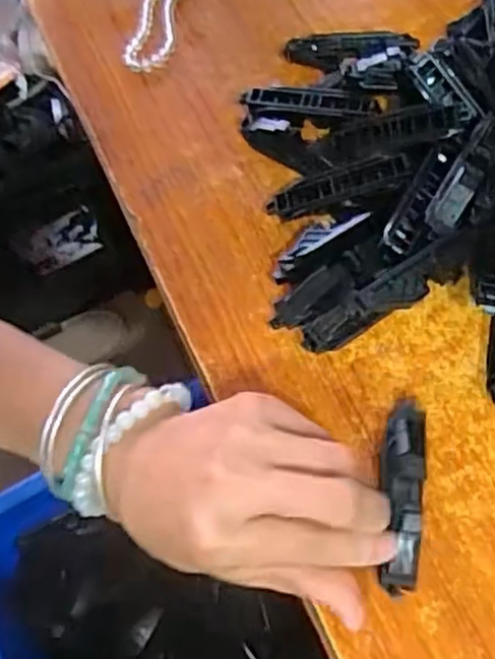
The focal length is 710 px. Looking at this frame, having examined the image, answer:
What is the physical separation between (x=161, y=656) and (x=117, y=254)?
0.484 m

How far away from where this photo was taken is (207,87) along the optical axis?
0.429 m

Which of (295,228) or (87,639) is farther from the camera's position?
(87,639)

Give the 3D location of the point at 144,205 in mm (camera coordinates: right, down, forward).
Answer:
(-56, -70, 397)

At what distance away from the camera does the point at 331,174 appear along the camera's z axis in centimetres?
37.0

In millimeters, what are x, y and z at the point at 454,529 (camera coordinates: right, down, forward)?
(91, 87, 311)

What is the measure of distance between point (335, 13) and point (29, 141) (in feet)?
1.439

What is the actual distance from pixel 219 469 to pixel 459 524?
4.70 inches

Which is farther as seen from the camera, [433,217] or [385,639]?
[433,217]

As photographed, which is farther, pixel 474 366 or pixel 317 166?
pixel 317 166

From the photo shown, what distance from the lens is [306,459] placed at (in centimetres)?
27.4

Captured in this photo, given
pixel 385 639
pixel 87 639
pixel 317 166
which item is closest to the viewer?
pixel 385 639

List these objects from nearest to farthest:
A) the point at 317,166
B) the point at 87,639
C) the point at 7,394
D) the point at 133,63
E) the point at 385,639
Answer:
the point at 385,639
the point at 7,394
the point at 317,166
the point at 133,63
the point at 87,639

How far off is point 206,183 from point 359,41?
13.2cm

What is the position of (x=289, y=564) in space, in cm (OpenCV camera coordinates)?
(1.7, 8.6, 27.3)

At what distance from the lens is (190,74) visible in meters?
0.435

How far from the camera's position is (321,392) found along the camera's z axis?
343 millimetres

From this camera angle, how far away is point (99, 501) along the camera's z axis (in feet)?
1.046

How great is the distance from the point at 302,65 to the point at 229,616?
468 mm

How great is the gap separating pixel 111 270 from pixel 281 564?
716 millimetres

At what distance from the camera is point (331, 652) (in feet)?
0.972

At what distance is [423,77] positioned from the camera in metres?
0.367

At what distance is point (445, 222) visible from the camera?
1.113 feet
